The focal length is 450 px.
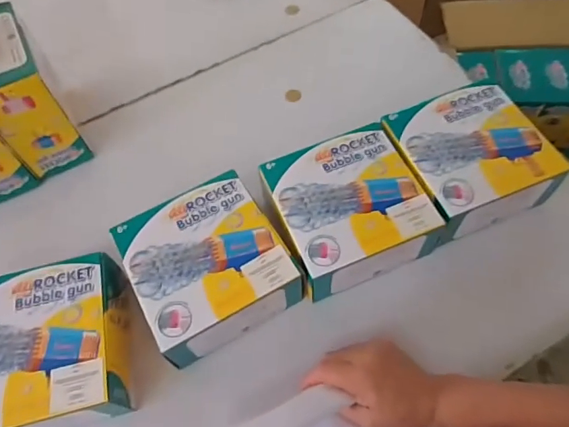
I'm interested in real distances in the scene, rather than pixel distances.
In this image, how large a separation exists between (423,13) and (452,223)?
1379 millimetres

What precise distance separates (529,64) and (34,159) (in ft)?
3.350

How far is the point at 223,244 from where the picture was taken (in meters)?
0.493

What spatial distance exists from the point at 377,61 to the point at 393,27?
63 mm

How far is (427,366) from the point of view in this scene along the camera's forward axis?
50.8 cm

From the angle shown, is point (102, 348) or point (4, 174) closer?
point (102, 348)

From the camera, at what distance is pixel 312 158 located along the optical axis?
54.1 cm

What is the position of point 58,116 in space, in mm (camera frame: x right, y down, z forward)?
(-292, -125, 581)

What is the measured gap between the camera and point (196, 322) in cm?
45.4

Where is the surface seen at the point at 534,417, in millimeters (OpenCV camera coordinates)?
(216, 176, 389)

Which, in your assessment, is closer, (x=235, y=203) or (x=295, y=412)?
(x=295, y=412)

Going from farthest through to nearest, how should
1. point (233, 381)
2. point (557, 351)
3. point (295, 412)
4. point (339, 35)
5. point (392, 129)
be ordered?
point (557, 351), point (339, 35), point (392, 129), point (233, 381), point (295, 412)

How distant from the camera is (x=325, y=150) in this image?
1.793 ft

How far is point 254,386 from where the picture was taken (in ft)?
1.638

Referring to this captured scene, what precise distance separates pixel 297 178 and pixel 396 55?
35.5 cm

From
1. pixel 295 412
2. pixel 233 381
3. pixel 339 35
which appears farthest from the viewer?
pixel 339 35

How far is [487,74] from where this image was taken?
1020mm

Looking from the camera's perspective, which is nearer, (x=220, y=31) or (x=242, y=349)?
(x=242, y=349)

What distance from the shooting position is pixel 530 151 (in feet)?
1.722

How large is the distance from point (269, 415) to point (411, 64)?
586mm

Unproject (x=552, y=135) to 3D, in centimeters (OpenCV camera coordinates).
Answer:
(62.3, -18.1, 104.9)

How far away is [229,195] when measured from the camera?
52.6cm

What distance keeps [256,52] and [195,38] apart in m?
0.116
